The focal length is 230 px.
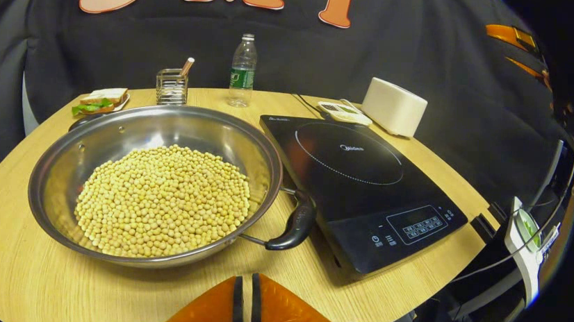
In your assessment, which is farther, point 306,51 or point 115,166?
point 306,51

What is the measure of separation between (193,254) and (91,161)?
229 mm

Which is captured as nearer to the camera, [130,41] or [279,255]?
[279,255]

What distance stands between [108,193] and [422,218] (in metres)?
0.405

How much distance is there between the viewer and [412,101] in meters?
0.581

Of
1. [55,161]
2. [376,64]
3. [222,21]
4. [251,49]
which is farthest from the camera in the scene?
[376,64]

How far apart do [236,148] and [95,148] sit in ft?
0.670

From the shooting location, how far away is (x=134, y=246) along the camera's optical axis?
160mm

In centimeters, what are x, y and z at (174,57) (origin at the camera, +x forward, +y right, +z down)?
(64.2, -37.8, -43.2)

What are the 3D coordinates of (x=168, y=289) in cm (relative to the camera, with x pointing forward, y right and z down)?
(14.7, -10.1, 13.2)

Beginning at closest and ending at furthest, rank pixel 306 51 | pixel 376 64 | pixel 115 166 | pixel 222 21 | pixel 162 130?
pixel 115 166
pixel 162 130
pixel 222 21
pixel 306 51
pixel 376 64

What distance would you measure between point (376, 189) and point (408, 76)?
1.068 metres

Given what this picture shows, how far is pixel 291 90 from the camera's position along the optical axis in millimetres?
888

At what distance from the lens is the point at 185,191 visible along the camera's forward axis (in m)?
0.228

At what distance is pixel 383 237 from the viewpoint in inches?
8.40

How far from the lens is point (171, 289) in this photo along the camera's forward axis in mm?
148

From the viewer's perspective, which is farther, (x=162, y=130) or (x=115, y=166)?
(x=162, y=130)

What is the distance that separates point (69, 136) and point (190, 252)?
23.9cm

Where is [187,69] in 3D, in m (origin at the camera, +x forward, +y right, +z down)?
(0.406, -0.202, -0.228)

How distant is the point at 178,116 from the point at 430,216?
406mm

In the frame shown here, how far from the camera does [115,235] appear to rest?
6.36 inches

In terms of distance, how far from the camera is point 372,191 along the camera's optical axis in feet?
0.921

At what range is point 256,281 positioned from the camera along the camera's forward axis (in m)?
0.129
